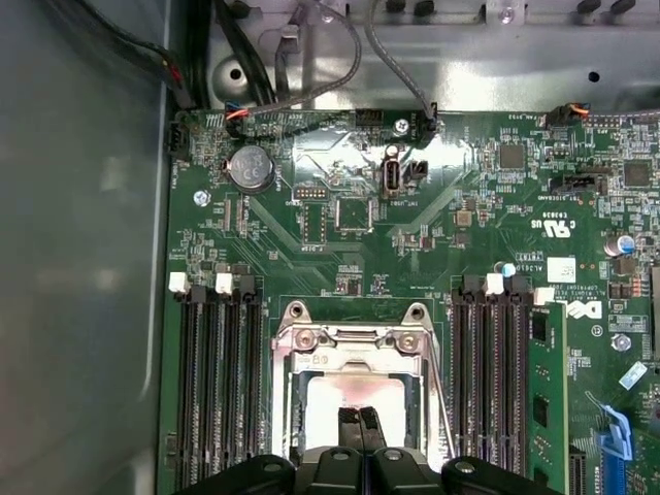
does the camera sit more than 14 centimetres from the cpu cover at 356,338 yes
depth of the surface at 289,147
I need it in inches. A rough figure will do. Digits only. 8
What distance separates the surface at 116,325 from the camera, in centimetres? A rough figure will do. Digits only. 16
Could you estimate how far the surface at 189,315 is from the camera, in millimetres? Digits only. 185
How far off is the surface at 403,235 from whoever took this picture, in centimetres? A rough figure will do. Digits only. 19
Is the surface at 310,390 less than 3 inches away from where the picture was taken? no
